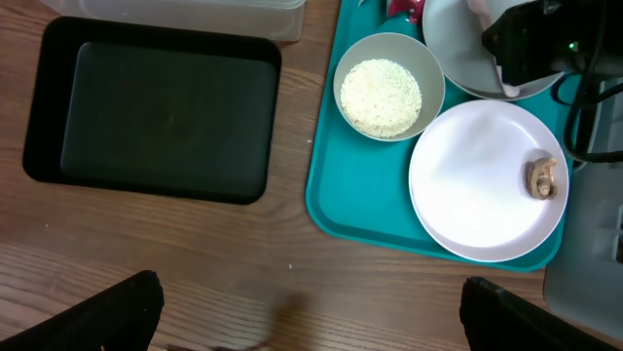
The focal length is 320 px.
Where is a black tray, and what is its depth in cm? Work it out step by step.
Location: (156, 116)
Opposite edges: (33, 96), (273, 123)
Apparent span = √((273 − 33)² + (123 − 96)²) = 242 px
Physical span ≈ 26.7 cm
Depth = focal length × physical span / apparent span = 320 × 26.7 / 242 = 35.3 cm
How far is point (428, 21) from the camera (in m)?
0.384
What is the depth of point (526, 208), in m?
0.376
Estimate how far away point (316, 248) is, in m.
0.378
